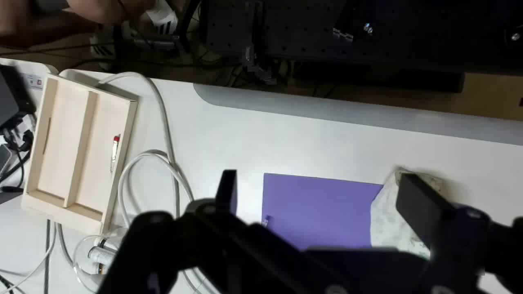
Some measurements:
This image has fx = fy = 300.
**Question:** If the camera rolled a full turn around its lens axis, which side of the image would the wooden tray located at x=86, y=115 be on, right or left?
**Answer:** Left

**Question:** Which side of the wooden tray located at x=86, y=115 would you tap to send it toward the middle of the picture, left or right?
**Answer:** Left

